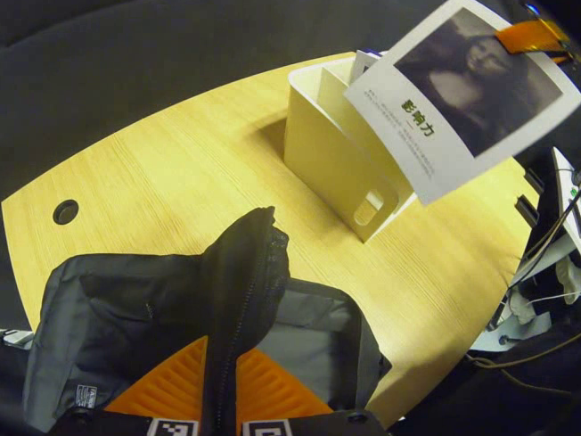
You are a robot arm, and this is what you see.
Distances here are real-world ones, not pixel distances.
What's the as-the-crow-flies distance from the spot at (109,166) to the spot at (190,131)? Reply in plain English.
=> The real-world distance between the spot at (109,166) and the spot at (190,131) is approximately 0.180 metres.
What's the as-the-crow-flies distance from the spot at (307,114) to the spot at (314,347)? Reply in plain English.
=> The real-world distance between the spot at (307,114) and the spot at (314,347) is approximately 0.338 metres.
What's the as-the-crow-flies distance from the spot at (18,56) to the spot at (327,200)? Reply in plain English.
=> The real-world distance between the spot at (18,56) and the spot at (327,200) is approximately 0.559 metres.
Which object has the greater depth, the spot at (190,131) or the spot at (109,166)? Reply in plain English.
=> Ranking the spot at (190,131) and the spot at (109,166) by depth, the farther comes out as the spot at (190,131).
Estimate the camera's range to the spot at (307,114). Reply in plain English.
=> The spot at (307,114) lies at roughly 0.374 metres from the camera.
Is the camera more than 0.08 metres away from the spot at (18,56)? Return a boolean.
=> true
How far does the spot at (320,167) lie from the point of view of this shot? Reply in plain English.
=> Relative to the camera, the spot at (320,167) sits at a depth of 0.432 metres.
